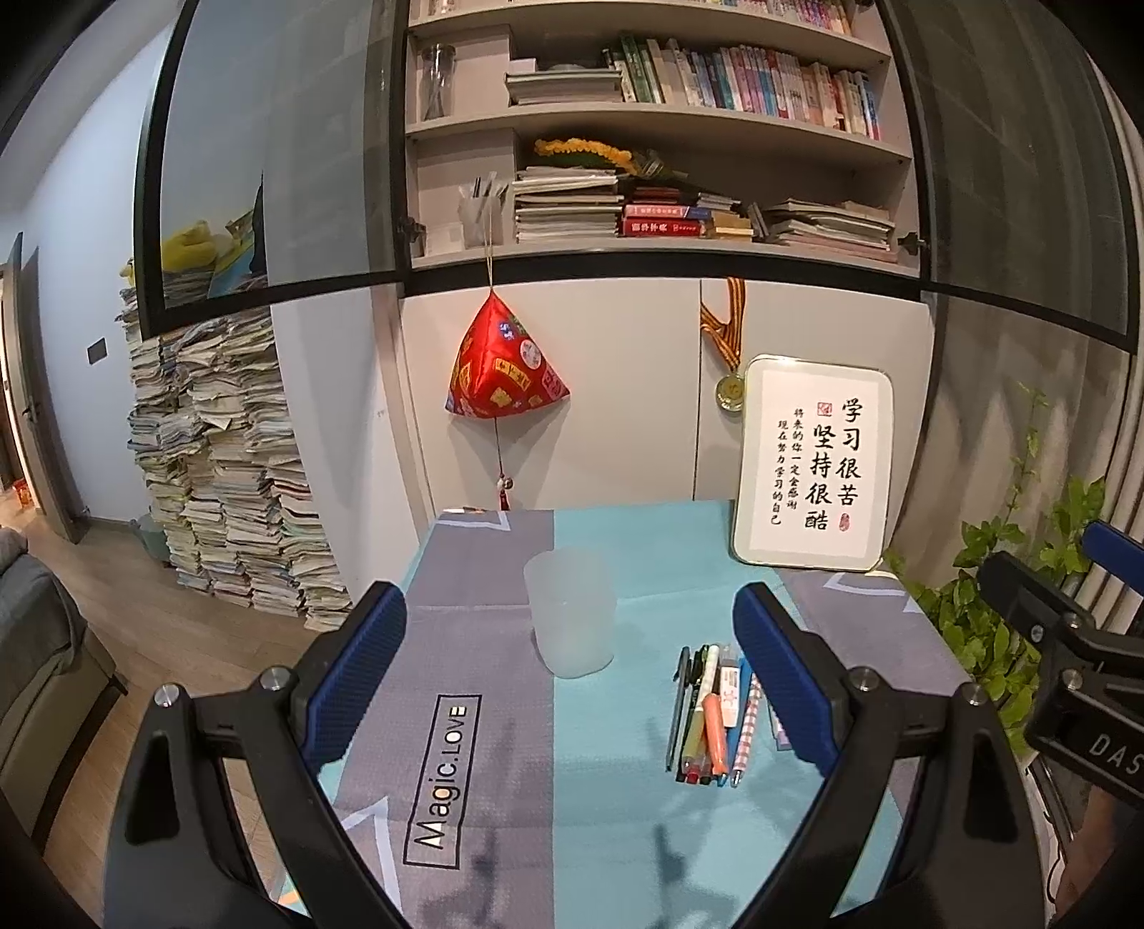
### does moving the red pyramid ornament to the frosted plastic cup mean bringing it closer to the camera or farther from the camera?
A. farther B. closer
B.

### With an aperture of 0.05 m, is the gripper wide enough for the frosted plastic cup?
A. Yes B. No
B.

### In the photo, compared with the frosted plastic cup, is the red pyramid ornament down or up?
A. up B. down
A.

